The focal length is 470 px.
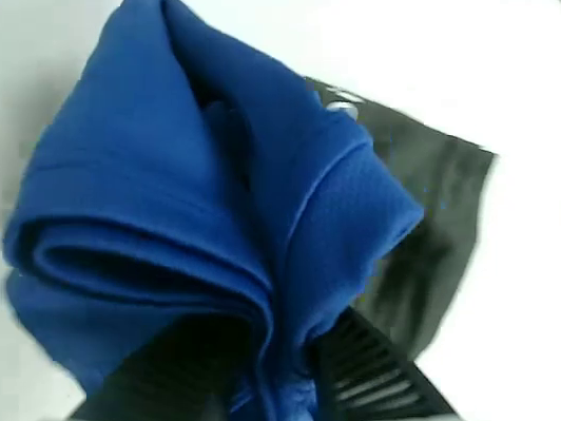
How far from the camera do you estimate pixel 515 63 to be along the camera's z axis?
348mm

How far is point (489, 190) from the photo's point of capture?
1.109 ft

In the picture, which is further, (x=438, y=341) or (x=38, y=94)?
(x=438, y=341)

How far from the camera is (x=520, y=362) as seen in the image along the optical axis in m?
0.341

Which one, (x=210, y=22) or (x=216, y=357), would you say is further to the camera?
(x=210, y=22)

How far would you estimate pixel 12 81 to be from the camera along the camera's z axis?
0.254m

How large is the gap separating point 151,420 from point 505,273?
1.046 feet

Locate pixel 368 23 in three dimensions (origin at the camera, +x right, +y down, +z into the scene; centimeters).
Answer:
(5.8, -12.2, 31.4)

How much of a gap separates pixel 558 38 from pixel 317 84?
20.6cm

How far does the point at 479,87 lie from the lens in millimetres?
338

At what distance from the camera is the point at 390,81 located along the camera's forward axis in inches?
12.51

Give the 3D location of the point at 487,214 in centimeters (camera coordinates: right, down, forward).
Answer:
(14.9, 0.3, 33.7)

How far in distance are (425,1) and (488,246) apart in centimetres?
17.6

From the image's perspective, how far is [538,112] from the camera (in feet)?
1.158

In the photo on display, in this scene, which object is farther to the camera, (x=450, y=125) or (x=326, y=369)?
(x=450, y=125)

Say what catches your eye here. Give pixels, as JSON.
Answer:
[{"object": "dark green shirt", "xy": [426, 227]}]

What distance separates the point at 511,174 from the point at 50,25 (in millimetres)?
311

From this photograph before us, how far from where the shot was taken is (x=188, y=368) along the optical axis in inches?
3.81
